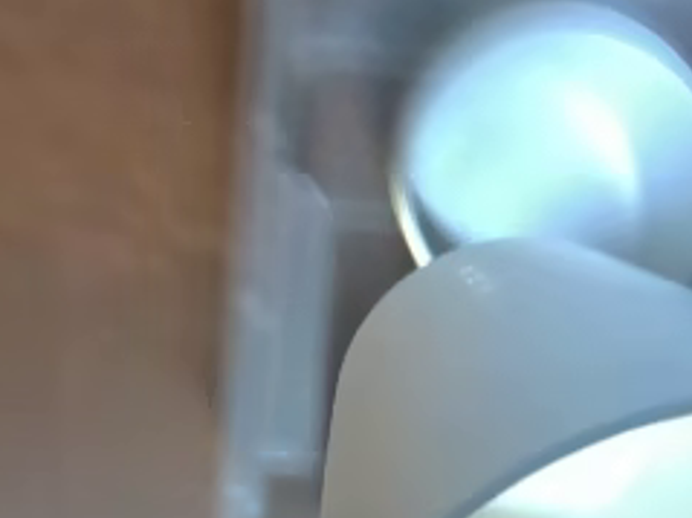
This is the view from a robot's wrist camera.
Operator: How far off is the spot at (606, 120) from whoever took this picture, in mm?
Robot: It's 378 millimetres away.
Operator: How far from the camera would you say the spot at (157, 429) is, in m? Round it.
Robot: About 0.38 metres from the camera.
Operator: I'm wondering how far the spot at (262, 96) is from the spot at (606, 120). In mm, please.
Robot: Straight line: 139 millimetres.
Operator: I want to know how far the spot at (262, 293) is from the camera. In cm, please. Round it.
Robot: Close to 39 centimetres.
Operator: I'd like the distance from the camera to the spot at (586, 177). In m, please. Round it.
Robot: It's roughly 0.38 metres from the lens.
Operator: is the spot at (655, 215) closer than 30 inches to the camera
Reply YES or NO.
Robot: YES.
